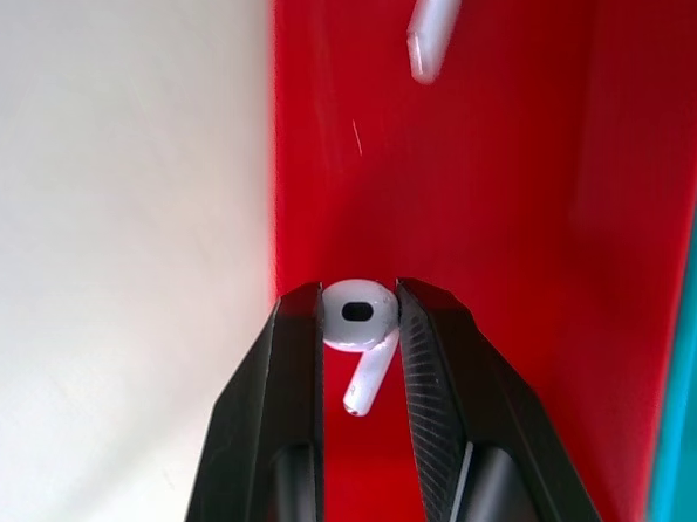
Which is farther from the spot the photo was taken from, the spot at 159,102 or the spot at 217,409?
The spot at 159,102
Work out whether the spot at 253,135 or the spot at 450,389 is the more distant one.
The spot at 253,135
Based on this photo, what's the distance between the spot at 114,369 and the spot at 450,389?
Approx. 9.6cm
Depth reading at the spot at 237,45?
Approx. 10.7cm
